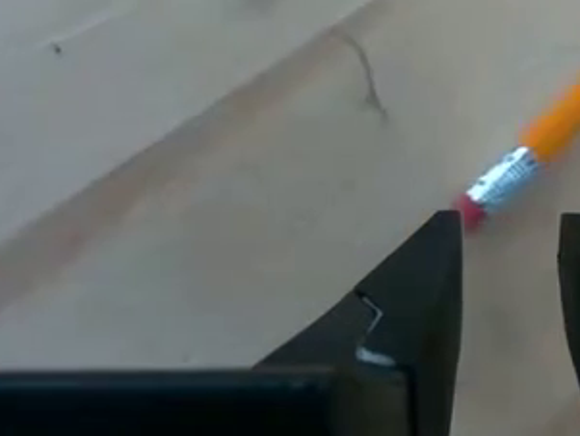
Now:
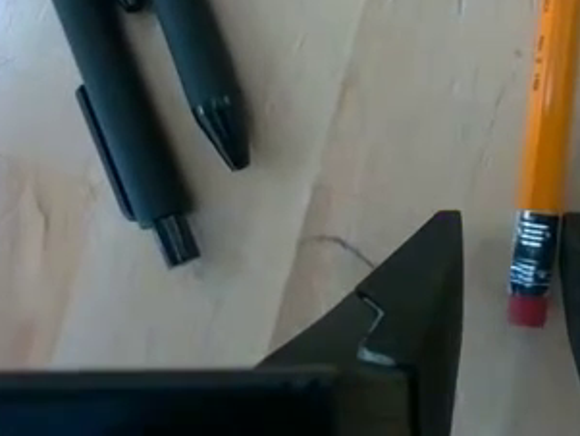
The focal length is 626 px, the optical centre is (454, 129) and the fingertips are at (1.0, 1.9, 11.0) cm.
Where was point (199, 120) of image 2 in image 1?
out of view
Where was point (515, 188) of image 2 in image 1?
[523, 123]
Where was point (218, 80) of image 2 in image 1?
out of view
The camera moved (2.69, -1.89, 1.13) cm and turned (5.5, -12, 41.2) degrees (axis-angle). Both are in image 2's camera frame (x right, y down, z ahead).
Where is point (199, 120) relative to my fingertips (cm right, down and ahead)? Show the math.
Match in image 1: out of view, so can't triangulate
Depth by eye ≈ 11.8 cm
Right of the camera = (x - centre x) · depth / focal length = (199 - 454) · 11.8 / 626 = -4.8 cm
Down from the camera = (y - centre y) · depth / focal length = (120 - 129) · 11.8 / 626 = -0.2 cm
Offset = (right, down, depth) - fingertips = (-4.8, -0.2, 11.8) - (1.0, 1.9, 11.0) = (-5.8, -2.1, 0.8) cm
Between the fingers? no
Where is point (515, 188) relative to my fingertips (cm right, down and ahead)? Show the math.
Match in image 1: (523, 123)
Lens distortion: small
Without the rotation = (523, 123) rotated by (-5.5, 12, -41.2) degrees = (648, 87)
Parallax in x = 648 - 515 = 133 px
Pixels from centre = 648 - 454 = 194 px
Depth = (focal length · move right - pixels from centre · move ahead) / parallax = (626 · 2.69 - 194 · 1.13) / 133 = (1683.94 - 219.22) / 133 = 1464.72 / 133 = 11.0 cm
Right of the camera = (x - centre x) · depth / focal length = (515 - 454) · 11.0 / 626 = 1.1 cm
Down from the camera = (y - centre y) · depth / focal length = (188 - 129) · 11.0 / 626 = 1.0 cm
Offset = (right, down, depth) - fingertips = (1.1, 1.0, 11.0) - (1.0, 1.9, 11.0) = (0.1, -0.9, 0.0) cm
Between the fingers? yes
